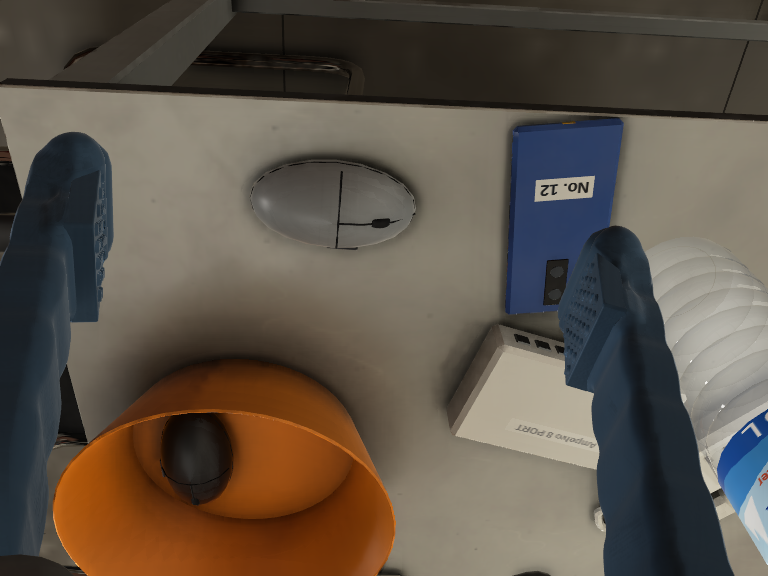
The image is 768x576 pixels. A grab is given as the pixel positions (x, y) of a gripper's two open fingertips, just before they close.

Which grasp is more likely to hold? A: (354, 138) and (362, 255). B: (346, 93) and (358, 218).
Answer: A

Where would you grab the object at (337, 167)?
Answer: [[315, 251], [348, 139]]

